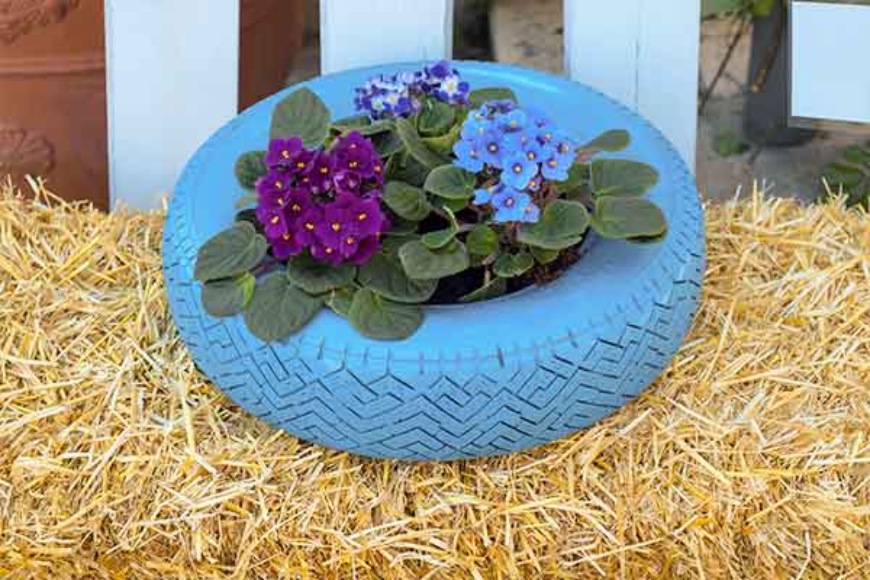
Operator: What's the spatial distance between the green leaf at pixel (280, 309) and the dark purple flower cluster at pixel (322, 200)?
Robot: About 0.13 m.
Operator: Is the separation between the dark purple flower cluster at pixel (322, 200) and the camera under 0.8 m? Reply YES or NO.
Robot: NO.
Operator: Going by depth from the camera, is point (790, 229) the nearer one relative to the tire planter at pixel (456, 345)? Reply YES or NO.
Robot: NO.
Operator: Which is the more distant of point (134, 229) and the green leaf at pixel (280, 309)?
Robot: Point (134, 229).
Operator: Depth of point (273, 215) from the viewer?
Robot: Close to 1.90 m.
Operator: Along the viewing direction, how far away is point (622, 367)?
Robot: About 1.95 m.
Operator: how far between the tire planter at pixel (456, 345) and point (622, 367)
Robot: ~0.19 m
